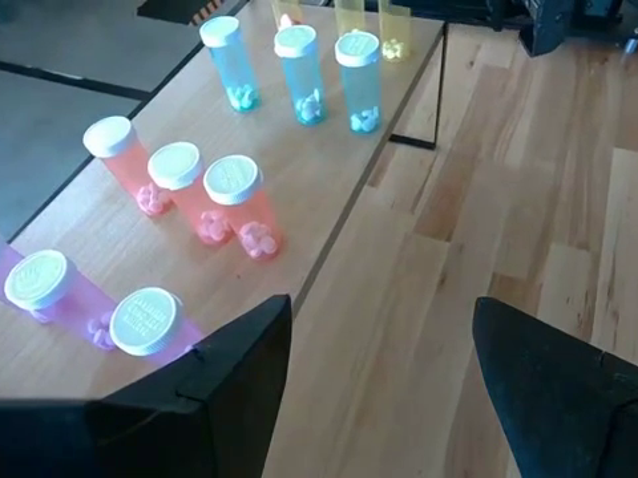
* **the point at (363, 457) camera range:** 0.311 m
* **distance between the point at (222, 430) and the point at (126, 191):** 0.243 m
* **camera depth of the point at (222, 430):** 0.062 m
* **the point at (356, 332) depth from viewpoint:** 0.367 m
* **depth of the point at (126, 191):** 0.275 m
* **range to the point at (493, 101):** 0.502 m
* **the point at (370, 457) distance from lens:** 0.310 m
